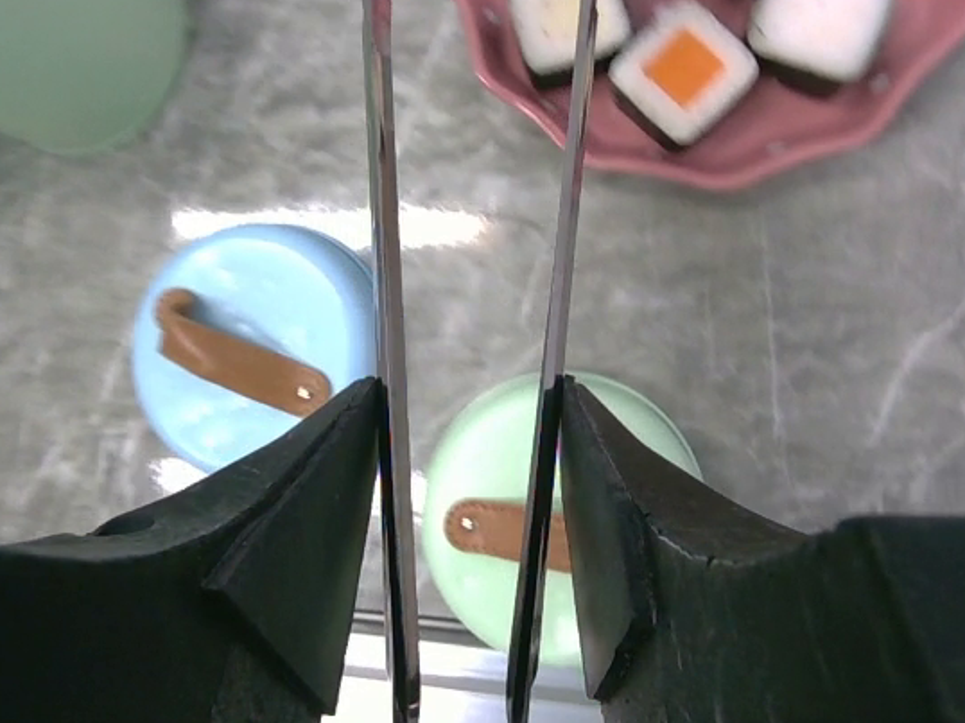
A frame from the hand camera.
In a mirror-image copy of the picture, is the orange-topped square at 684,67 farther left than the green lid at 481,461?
Yes.
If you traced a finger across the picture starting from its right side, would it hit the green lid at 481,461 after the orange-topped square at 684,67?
Yes.
